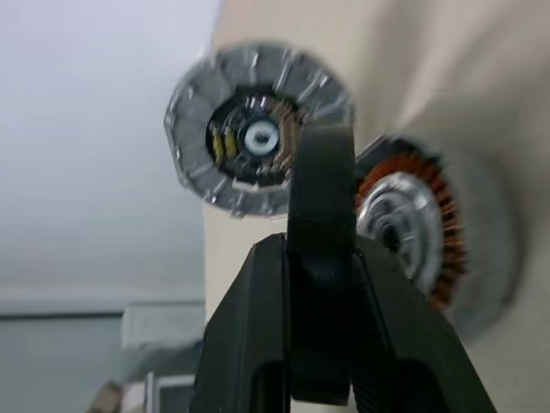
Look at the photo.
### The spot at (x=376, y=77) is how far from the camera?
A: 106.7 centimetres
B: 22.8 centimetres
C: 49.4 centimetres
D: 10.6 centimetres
B

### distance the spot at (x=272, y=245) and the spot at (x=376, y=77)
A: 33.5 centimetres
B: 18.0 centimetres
B

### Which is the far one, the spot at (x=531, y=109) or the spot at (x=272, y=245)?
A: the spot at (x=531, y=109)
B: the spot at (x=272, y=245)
A

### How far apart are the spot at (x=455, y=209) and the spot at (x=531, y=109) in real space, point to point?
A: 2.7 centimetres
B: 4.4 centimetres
B

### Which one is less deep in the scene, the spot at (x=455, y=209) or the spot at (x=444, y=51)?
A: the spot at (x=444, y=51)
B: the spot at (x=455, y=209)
B

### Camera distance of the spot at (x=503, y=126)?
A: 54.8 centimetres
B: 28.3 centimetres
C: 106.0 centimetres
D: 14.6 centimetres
D

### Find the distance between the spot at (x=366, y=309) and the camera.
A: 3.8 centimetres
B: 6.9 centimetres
B

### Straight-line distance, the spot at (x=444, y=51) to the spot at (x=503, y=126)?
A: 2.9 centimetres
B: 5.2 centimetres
B

